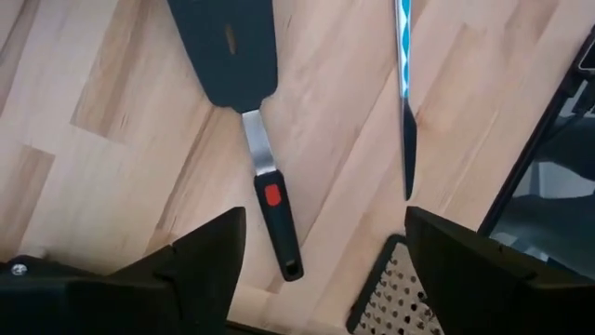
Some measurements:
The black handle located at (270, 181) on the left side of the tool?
yes
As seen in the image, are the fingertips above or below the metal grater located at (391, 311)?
above
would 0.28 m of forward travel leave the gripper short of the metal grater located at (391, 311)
no
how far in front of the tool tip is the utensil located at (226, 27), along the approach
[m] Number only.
0.157
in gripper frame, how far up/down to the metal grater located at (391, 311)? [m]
down 0.179
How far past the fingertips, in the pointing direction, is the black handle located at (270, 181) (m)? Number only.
0.142
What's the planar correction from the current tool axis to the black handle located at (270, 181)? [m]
left 0.036 and down 0.042
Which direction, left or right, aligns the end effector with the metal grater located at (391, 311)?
right
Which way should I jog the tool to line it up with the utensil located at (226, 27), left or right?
left
